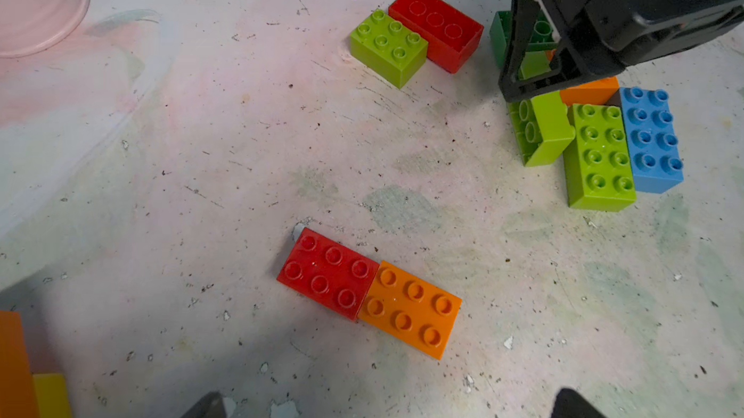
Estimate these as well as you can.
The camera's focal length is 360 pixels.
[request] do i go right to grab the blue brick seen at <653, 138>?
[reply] yes
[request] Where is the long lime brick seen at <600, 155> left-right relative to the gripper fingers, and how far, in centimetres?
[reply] right: 12.8 centimetres
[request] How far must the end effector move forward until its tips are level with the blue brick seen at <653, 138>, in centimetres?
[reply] 15.3 centimetres
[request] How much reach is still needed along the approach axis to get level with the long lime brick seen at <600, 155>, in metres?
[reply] 0.140 metres
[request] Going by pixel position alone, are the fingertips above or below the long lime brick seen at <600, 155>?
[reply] below
